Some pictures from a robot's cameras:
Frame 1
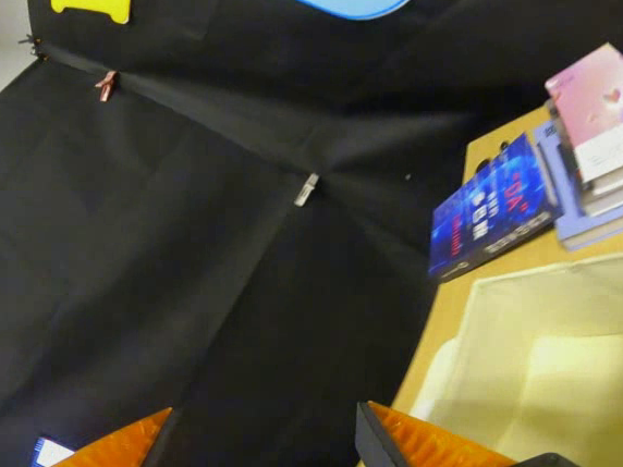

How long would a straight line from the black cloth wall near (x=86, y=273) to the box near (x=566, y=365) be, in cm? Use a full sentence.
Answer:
The distance from the black cloth wall near (x=86, y=273) to the box near (x=566, y=365) is 91.1 cm.
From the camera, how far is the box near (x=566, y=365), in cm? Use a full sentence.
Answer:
The distance from the camera to the box near (x=566, y=365) is 28.9 cm.
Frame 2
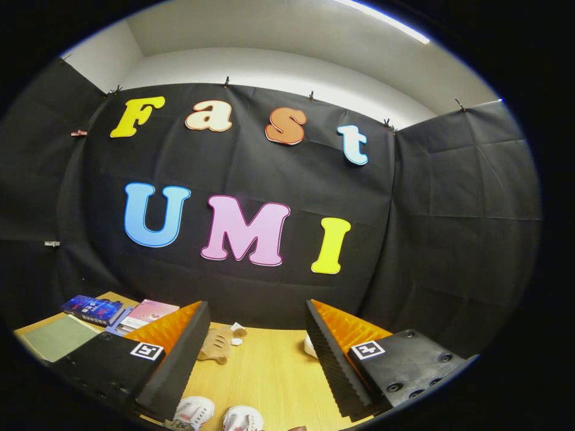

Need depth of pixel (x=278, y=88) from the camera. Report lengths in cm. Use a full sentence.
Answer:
Pixel (x=278, y=88) has a depth from the camera of 96.7 cm.
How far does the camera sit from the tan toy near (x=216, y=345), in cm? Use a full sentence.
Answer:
Measured from the camera, the tan toy near (x=216, y=345) is 44.8 cm away.
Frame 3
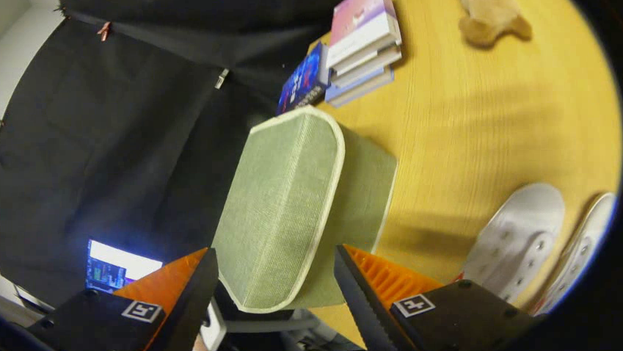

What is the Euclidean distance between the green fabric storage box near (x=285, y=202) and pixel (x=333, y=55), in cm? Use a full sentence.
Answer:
The green fabric storage box near (x=285, y=202) and pixel (x=333, y=55) sit about 33.9 cm from each other.
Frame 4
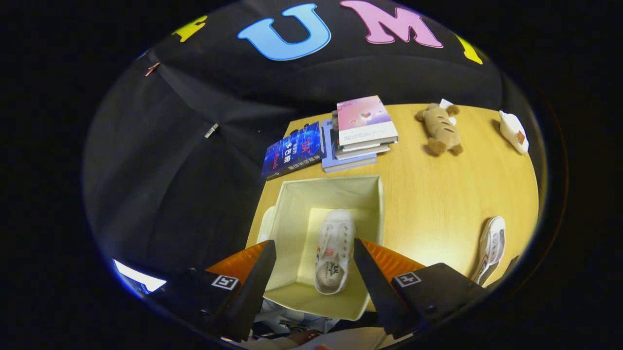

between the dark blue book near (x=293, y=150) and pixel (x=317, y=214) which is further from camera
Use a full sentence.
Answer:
Seen from the camera, of the dark blue book near (x=293, y=150) and pixel (x=317, y=214) the further one is the dark blue book near (x=293, y=150).
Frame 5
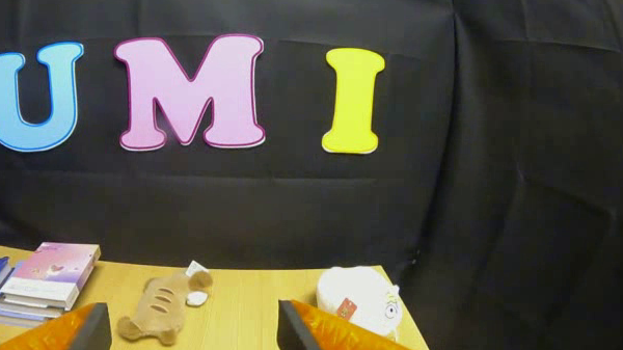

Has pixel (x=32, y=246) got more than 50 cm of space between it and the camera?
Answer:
Yep.
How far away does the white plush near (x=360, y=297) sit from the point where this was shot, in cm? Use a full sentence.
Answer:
The white plush near (x=360, y=297) lies at roughly 53.5 cm from the camera.
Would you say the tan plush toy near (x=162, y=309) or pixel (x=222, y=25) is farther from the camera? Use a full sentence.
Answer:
Ranking the tan plush toy near (x=162, y=309) and pixel (x=222, y=25) by depth, the farther comes out as pixel (x=222, y=25).
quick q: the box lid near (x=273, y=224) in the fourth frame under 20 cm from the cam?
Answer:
Nope.
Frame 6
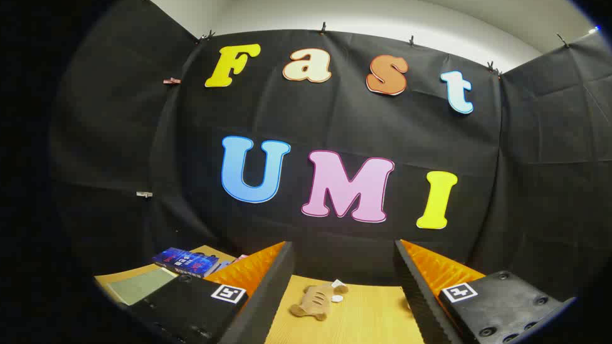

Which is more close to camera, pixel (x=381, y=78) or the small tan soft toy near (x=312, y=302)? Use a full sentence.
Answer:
From the camera's viewpoint, the closer of pixel (x=381, y=78) and the small tan soft toy near (x=312, y=302) is the small tan soft toy near (x=312, y=302).
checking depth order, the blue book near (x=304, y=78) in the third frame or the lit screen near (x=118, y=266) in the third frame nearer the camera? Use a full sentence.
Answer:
Between the lit screen near (x=118, y=266) in the third frame and the blue book near (x=304, y=78) in the third frame, the nearer to the camera turns out to be the blue book.
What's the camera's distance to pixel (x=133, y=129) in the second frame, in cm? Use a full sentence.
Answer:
Pixel (x=133, y=129) in the second frame has a depth from the camera of 72.2 cm.
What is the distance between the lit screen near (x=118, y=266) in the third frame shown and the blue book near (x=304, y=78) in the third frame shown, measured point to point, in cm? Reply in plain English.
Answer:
Straight-line distance, the lit screen near (x=118, y=266) in the third frame shown to the blue book near (x=304, y=78) in the third frame shown: 101.2 cm.
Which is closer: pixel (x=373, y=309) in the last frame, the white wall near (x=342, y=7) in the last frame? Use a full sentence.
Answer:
Out of pixel (x=373, y=309) in the last frame and the white wall near (x=342, y=7) in the last frame, closest to the camera is pixel (x=373, y=309) in the last frame.
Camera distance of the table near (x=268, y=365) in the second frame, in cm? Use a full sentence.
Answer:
From the lens, the table near (x=268, y=365) in the second frame is about 44.3 cm away.
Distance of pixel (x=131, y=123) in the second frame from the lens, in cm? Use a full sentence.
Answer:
The distance from the camera to pixel (x=131, y=123) in the second frame is 71.8 cm.
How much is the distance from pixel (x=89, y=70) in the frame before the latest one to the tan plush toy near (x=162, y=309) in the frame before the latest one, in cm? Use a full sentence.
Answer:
The distance from pixel (x=89, y=70) in the frame before the latest one to the tan plush toy near (x=162, y=309) in the frame before the latest one is 65.9 cm.
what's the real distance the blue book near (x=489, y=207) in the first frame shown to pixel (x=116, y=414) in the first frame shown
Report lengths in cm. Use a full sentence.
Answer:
As the crow flies, the blue book near (x=489, y=207) in the first frame shown to pixel (x=116, y=414) in the first frame shown is 89.1 cm.
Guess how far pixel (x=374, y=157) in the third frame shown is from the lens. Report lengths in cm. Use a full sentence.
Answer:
From the lens, pixel (x=374, y=157) in the third frame shown is about 31.4 cm away.
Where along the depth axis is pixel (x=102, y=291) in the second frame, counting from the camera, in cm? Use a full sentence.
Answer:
By my estimate, pixel (x=102, y=291) in the second frame is 62.1 cm from the camera.
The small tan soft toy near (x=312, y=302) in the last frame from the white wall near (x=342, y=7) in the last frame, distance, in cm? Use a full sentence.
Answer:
Measured in 3D, the distance from the small tan soft toy near (x=312, y=302) in the last frame to the white wall near (x=342, y=7) in the last frame is 179.5 cm.
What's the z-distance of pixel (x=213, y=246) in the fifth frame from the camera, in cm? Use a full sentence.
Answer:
Looking through the camera, pixel (x=213, y=246) in the fifth frame is about 86.7 cm away.
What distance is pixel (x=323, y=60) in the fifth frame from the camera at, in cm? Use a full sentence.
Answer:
The distance from the camera to pixel (x=323, y=60) in the fifth frame is 81.6 cm.
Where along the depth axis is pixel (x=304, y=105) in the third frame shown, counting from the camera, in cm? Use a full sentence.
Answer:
From where the picture was taken, pixel (x=304, y=105) in the third frame shown is about 57.6 cm away.
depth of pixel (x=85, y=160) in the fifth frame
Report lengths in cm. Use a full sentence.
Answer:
From where the picture was taken, pixel (x=85, y=160) in the fifth frame is about 72.0 cm away.
